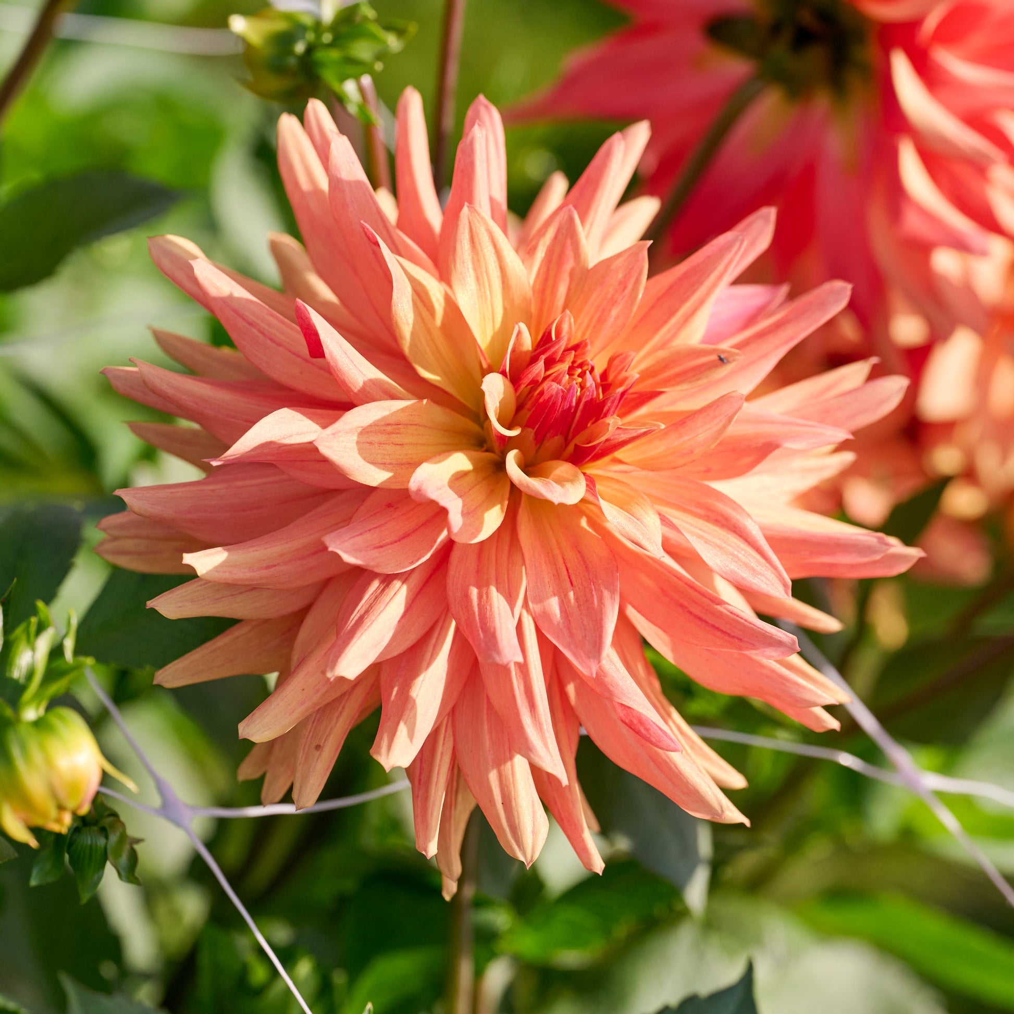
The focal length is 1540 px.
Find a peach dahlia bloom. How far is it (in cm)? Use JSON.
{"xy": [495, 485], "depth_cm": 26.9}
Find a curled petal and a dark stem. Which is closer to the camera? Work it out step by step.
Curled petal: at (498, 774), depth ≈ 25.3 cm
Dark stem: at (704, 154), depth ≈ 36.1 cm
Depths: 25.3 < 36.1
Answer: curled petal
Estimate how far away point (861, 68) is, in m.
0.383
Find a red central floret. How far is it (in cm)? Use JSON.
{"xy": [568, 395], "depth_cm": 26.5}
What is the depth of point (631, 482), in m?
0.272
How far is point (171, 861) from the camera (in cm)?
41.6
